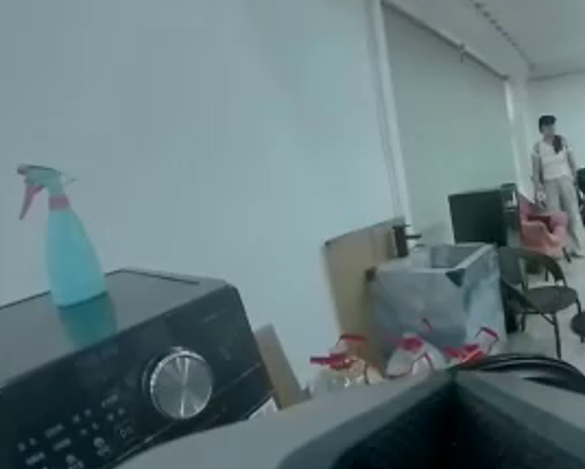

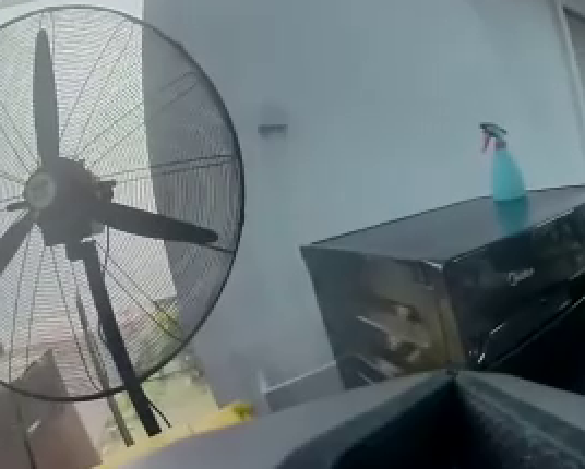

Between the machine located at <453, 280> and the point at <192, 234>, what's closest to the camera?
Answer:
machine located at <453, 280>
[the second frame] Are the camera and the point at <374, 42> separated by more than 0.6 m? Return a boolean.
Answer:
true
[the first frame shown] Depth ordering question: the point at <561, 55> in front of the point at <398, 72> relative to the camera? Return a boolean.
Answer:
false
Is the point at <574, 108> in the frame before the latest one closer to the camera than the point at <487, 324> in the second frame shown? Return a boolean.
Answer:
false
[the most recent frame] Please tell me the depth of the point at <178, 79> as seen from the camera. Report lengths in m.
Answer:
0.80
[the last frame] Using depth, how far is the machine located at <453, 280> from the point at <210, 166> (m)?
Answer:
0.63
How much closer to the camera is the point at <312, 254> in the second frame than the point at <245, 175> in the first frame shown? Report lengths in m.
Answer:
0.62
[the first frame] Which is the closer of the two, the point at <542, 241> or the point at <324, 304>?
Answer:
point at <324, 304>
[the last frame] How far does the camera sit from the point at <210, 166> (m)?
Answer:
0.80
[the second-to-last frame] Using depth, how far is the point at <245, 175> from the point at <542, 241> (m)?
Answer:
2.67
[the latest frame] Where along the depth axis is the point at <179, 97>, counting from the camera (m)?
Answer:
0.81
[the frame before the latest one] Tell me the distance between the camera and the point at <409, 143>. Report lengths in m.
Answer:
2.25
